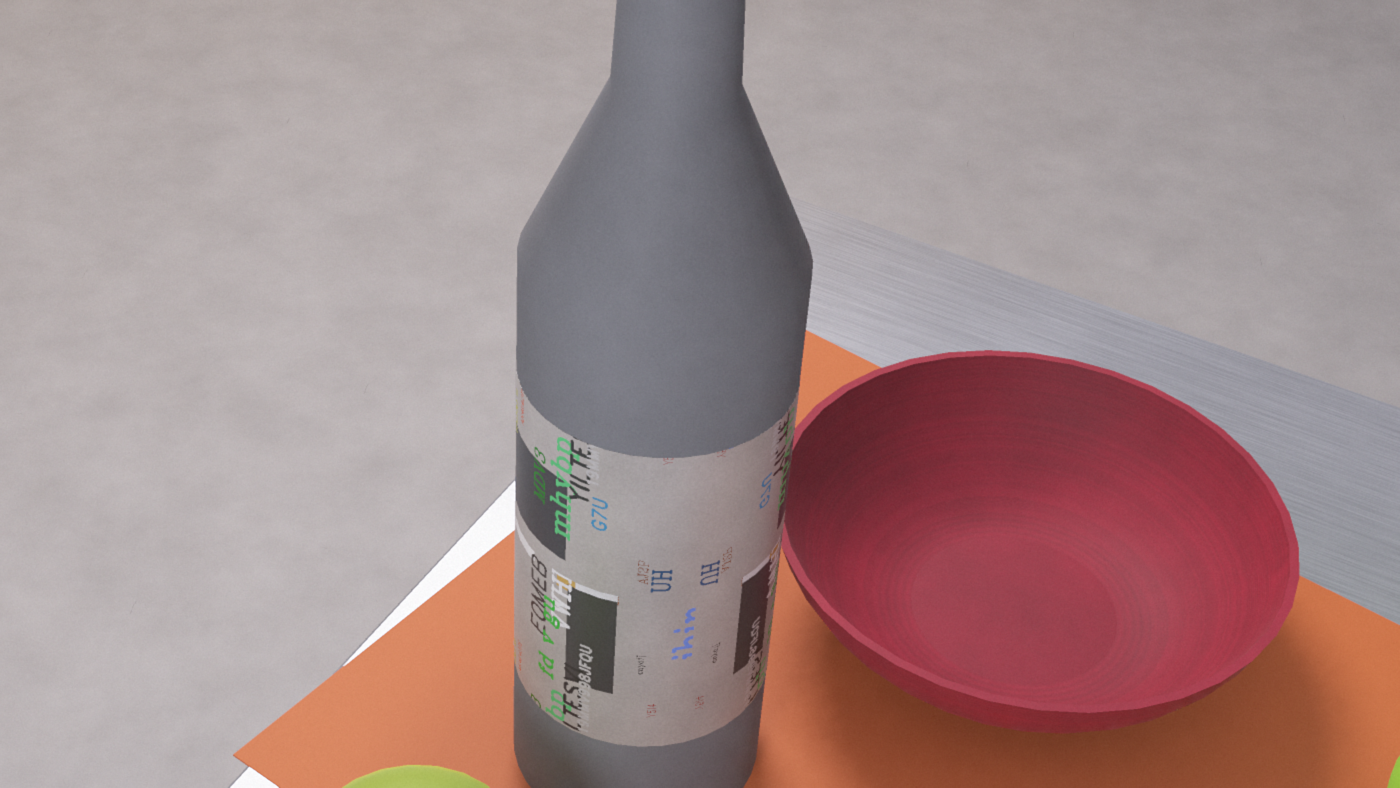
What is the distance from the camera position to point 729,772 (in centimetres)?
64.1

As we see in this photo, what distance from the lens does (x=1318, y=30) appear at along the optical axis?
7.543 feet

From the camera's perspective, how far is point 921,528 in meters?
0.744

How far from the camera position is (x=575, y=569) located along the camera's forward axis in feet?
1.895

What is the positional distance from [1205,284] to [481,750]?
1386 mm

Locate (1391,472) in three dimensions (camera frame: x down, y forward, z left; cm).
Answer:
(2.9, 79.1, -25.4)

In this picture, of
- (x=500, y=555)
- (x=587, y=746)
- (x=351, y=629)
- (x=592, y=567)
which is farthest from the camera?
(x=351, y=629)

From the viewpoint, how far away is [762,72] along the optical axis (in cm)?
216.4

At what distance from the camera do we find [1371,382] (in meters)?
1.835

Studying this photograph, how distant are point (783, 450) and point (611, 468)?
50 millimetres

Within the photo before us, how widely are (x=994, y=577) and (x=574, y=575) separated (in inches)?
7.91

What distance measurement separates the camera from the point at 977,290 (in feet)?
2.829

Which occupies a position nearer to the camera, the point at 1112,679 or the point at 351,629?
the point at 1112,679

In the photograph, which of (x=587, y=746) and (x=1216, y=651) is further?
(x=1216, y=651)

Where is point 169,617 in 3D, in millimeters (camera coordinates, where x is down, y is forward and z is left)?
(160, 1540, 380)

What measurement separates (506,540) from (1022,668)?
0.587 ft

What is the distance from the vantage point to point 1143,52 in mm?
2241

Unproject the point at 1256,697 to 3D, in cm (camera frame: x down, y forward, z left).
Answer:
(9.9, 69.9, -18.1)

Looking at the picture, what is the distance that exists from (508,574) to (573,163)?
0.230m

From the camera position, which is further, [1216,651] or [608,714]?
[1216,651]

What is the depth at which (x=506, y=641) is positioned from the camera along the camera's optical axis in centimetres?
69.8

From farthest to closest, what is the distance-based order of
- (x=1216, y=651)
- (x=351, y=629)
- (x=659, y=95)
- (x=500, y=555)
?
(x=351, y=629)
(x=500, y=555)
(x=1216, y=651)
(x=659, y=95)

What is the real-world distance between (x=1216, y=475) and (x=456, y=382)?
110.0 centimetres
